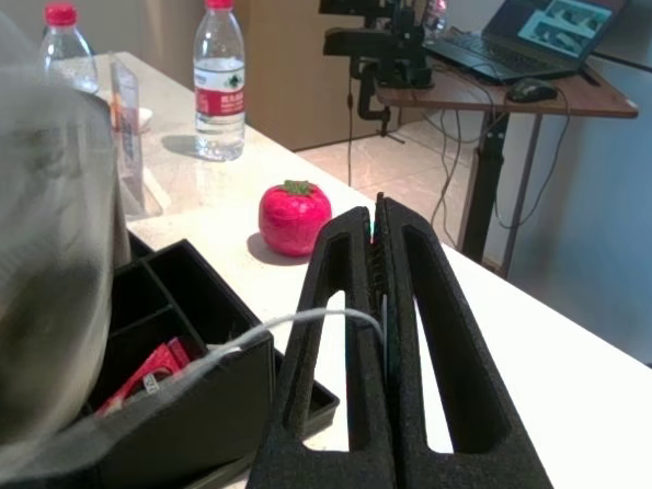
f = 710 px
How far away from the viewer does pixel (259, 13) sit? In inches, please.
111.8 inches
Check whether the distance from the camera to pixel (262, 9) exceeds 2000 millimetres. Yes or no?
yes
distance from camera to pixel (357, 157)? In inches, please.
122.1 inches
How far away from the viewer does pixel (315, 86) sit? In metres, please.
3.133 metres
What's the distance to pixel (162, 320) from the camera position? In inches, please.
19.7 inches
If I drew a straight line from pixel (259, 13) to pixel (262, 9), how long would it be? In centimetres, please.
2.1 centimetres
